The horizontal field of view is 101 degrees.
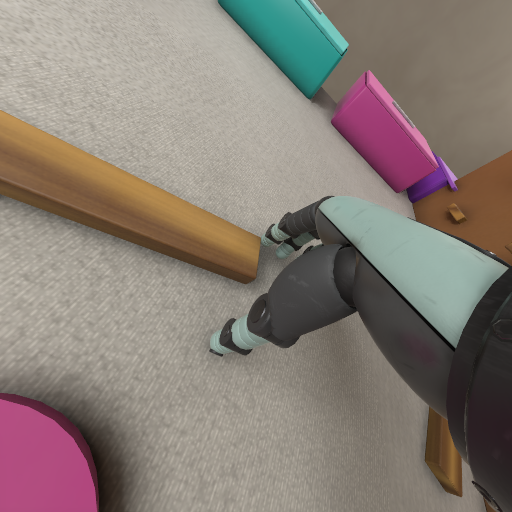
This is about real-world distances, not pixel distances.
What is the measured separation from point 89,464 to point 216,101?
36.1 cm

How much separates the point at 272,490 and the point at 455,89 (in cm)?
265.8

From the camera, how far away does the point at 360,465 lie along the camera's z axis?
17.7 cm

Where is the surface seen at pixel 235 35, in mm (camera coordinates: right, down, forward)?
(-42, -449, 425)

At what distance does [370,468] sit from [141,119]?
381 mm

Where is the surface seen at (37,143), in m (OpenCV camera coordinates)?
(-0.133, -0.069, 0.128)

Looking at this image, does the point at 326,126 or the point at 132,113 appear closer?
the point at 132,113

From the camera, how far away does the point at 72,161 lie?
134 mm

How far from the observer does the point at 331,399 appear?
189mm

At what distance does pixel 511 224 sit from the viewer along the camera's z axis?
0.395 m

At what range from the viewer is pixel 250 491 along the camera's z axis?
0.129 meters

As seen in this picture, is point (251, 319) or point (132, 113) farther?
point (132, 113)

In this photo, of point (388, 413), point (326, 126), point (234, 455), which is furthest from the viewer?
point (326, 126)

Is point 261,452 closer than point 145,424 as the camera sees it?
No

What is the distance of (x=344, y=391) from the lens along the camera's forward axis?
0.658 feet

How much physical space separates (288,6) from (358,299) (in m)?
0.616

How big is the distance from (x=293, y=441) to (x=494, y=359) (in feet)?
0.567

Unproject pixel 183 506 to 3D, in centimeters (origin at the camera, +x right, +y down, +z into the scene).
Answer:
(-3.8, 13.2, 11.0)

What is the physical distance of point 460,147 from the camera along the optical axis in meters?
1.908

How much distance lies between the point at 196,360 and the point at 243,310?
0.052 m

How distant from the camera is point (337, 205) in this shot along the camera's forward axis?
0.098 m

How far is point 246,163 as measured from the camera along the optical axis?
266 mm

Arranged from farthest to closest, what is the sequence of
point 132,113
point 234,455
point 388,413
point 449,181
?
1. point 449,181
2. point 388,413
3. point 132,113
4. point 234,455
